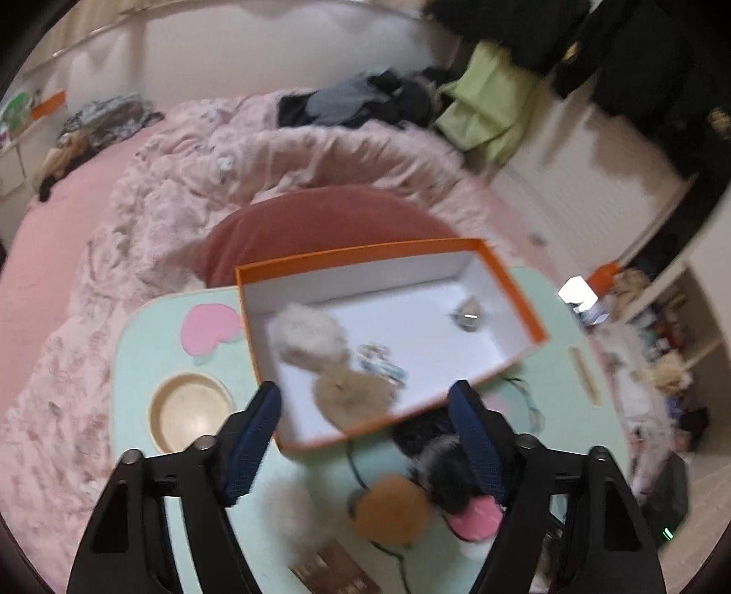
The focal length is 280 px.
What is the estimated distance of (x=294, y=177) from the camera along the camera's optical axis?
1.603ft

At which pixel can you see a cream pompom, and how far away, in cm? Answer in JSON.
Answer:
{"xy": [309, 338], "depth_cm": 20.3}

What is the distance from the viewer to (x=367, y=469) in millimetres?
200

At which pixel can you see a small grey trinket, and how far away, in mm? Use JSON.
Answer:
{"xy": [468, 315], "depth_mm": 276}

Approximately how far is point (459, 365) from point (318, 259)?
162 millimetres

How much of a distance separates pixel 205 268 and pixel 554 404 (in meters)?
0.441

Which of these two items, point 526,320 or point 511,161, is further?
point 511,161

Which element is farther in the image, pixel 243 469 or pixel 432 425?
pixel 432 425

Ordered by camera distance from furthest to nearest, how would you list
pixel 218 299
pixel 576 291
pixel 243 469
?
pixel 576 291 → pixel 218 299 → pixel 243 469

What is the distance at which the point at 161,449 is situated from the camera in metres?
0.164

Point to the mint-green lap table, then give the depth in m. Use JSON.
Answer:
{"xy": [137, 347], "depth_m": 0.195}

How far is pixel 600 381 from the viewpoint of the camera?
1.020 ft

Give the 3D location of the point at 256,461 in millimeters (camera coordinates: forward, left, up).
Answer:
(80, 36, -48)

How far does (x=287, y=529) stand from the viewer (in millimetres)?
159

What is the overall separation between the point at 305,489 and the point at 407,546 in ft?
0.311

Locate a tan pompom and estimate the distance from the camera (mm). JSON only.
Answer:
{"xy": [352, 393], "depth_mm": 195}

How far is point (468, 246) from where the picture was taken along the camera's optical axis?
0.899ft

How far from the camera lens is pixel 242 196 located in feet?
1.607

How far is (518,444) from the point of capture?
6.9 cm

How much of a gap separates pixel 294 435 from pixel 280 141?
19.02 inches

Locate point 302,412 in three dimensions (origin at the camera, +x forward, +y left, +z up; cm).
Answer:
(20.9, 4.9, -7.4)
